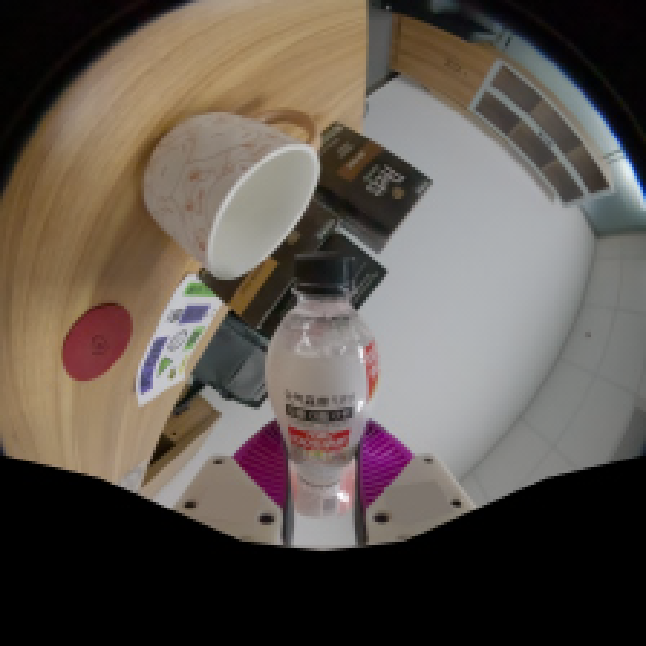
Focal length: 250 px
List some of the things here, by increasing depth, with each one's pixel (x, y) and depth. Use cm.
- white patterned mug: [229, 188], 8.7 cm
- black coffee packet: [367, 186], 24.8 cm
- black coffee packet: [367, 272], 25.2 cm
- black coffee packet: [252, 295], 25.7 cm
- wooden cabinet: [188, 431], 98.7 cm

